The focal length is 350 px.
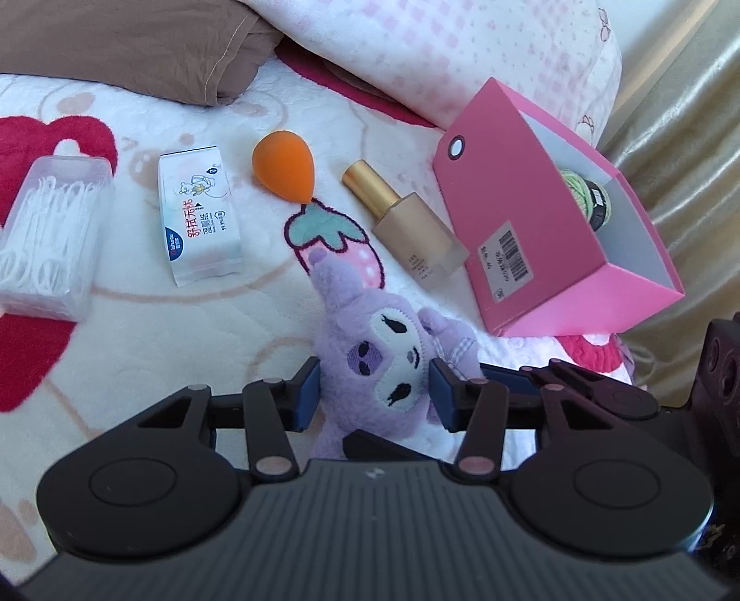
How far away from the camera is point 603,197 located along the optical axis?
1.179 ft

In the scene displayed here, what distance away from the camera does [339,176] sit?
257mm

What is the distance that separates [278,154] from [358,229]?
77mm

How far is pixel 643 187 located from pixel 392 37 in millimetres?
652

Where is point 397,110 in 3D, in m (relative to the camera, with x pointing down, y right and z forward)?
(-0.188, 0.027, 0.339)

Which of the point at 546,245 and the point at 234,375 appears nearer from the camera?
the point at 234,375

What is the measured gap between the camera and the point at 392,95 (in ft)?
1.06

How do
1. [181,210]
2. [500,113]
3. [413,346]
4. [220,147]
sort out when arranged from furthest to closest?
[500,113] → [220,147] → [181,210] → [413,346]

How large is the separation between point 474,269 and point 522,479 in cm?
22.4

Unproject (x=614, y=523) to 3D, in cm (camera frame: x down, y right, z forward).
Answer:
(4.1, 4.1, 3.7)

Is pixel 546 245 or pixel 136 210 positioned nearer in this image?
pixel 136 210

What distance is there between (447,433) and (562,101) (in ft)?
1.50

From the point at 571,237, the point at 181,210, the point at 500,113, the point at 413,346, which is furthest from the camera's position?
the point at 500,113

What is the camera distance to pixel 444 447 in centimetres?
18.5

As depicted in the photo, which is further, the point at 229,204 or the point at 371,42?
the point at 371,42

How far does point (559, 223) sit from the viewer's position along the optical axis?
0.19 m

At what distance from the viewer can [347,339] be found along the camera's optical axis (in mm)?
140

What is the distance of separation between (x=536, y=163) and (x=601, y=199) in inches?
8.92

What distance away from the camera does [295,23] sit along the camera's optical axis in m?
0.22

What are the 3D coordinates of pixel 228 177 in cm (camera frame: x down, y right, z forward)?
(-7.2, -9.7, 21.0)

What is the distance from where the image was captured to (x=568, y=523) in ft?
0.13

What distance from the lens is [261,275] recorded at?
0.19 metres

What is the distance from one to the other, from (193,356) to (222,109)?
199 mm
